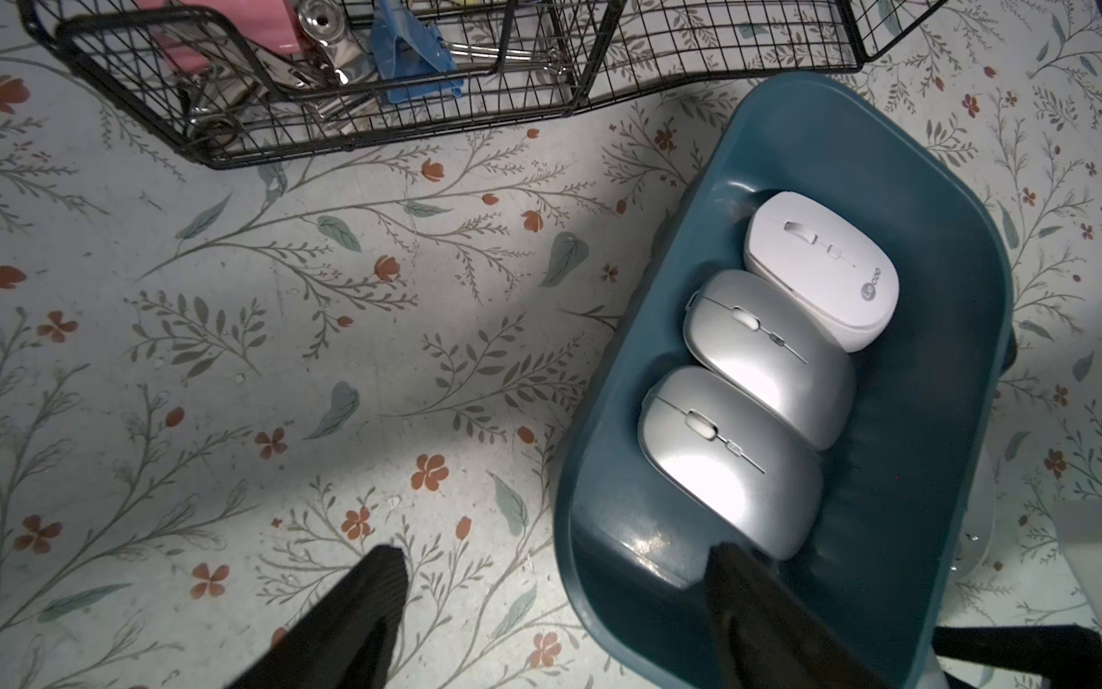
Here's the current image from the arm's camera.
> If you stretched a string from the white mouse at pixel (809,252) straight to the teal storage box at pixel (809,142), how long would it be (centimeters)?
5.4 cm
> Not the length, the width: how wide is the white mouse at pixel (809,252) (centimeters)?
5.4 cm
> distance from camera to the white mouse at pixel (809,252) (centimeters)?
21.0 cm
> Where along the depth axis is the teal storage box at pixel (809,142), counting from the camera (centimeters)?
20.5 cm
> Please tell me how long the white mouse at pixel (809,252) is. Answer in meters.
0.089 m
